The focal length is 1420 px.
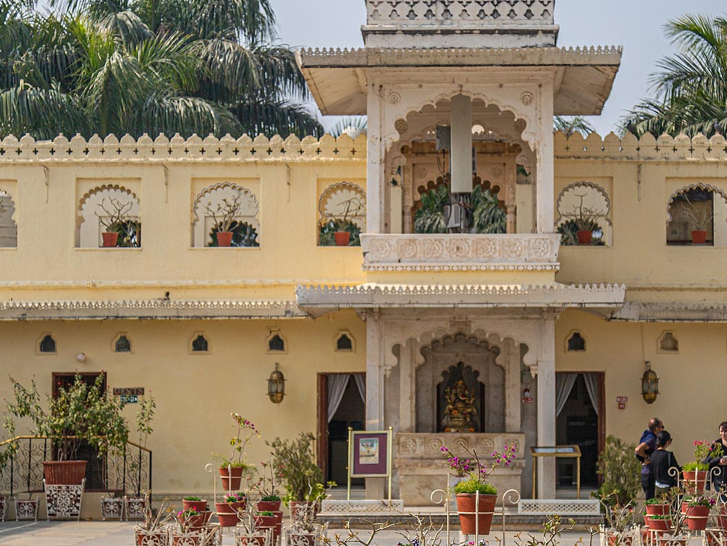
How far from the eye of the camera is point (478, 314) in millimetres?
20594

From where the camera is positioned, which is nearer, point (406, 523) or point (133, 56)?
point (406, 523)

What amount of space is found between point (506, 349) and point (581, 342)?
1.33 m

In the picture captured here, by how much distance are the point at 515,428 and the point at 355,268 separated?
3629 mm

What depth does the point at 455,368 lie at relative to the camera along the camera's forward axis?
2247 centimetres

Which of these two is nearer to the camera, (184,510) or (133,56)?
(184,510)

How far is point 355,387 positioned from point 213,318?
8.37ft

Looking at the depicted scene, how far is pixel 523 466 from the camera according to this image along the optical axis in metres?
20.4

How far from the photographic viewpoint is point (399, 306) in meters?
20.4

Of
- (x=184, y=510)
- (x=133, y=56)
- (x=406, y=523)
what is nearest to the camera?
(x=184, y=510)

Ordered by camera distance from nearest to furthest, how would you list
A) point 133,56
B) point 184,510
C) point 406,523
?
point 184,510 → point 406,523 → point 133,56

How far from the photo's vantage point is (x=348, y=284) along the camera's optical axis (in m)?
22.5

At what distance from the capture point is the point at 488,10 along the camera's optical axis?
2079 centimetres

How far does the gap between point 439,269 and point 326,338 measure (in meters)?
2.76

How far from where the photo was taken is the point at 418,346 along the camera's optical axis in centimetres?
2137

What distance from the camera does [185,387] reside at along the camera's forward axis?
22.7 m

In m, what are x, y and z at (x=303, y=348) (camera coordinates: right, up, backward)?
(-0.94, -1.19, -22.53)

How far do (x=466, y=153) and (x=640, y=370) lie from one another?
443 cm

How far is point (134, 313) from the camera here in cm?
2198

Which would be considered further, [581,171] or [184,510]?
[581,171]

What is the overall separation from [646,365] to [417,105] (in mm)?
5439

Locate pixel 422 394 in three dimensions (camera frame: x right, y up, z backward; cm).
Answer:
(94, -191, -2244)

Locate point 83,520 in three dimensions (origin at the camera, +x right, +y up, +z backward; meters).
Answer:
(-4.23, -3.75, -21.84)
